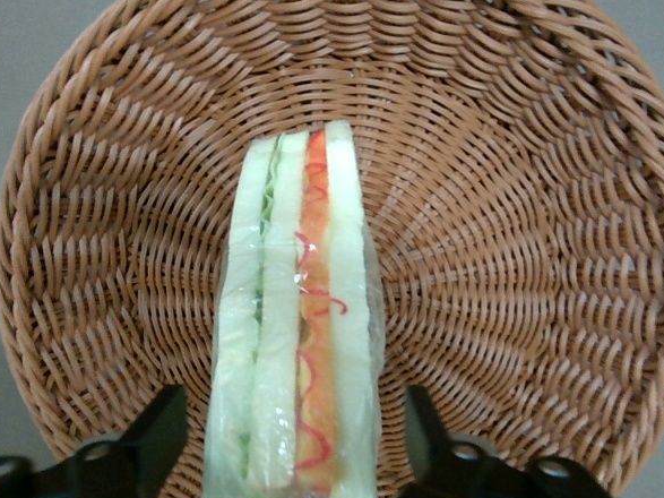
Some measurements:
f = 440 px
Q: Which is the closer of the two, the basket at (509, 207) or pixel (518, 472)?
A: pixel (518, 472)
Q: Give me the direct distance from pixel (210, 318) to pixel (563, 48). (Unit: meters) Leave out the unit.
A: 0.195
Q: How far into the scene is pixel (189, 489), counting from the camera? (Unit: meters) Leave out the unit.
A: 0.219
